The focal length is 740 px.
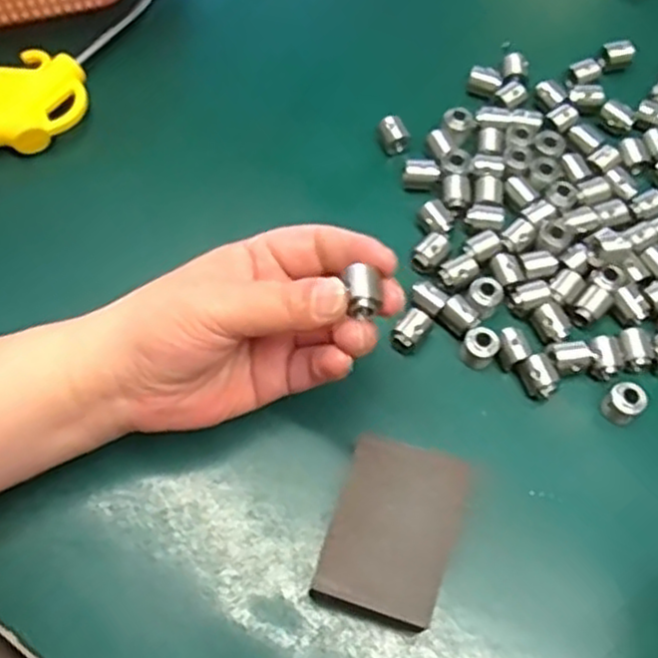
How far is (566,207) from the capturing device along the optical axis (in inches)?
15.34

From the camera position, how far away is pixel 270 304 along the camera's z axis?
0.279 m

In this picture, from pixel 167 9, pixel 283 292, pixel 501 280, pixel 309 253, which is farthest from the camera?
pixel 167 9

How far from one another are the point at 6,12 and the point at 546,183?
0.320 metres

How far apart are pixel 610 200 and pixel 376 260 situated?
0.174 metres

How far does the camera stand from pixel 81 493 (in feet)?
1.093

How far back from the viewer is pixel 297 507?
1.093 feet

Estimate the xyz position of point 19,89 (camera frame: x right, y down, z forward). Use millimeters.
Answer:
(-172, -133, 413)

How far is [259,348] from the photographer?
31.6 cm

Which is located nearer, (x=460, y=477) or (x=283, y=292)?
(x=283, y=292)

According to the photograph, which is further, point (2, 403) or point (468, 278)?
point (468, 278)

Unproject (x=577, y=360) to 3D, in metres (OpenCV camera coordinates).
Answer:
(0.119, 0.015, 0.353)

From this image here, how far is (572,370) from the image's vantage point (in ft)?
1.160

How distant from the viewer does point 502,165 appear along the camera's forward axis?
1.314 ft

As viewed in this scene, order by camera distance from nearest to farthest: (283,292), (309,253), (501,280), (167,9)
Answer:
(283,292) → (309,253) → (501,280) → (167,9)

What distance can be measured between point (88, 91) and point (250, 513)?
259 millimetres

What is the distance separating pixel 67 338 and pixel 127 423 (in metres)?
0.042

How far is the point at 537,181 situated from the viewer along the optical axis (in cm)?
39.6

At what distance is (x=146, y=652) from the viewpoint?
30.6 cm

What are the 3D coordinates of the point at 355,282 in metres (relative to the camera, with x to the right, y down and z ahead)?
(0.010, -0.017, 0.279)

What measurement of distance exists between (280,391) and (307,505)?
5.6cm

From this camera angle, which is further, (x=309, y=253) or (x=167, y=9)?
(x=167, y=9)

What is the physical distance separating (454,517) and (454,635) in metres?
0.049
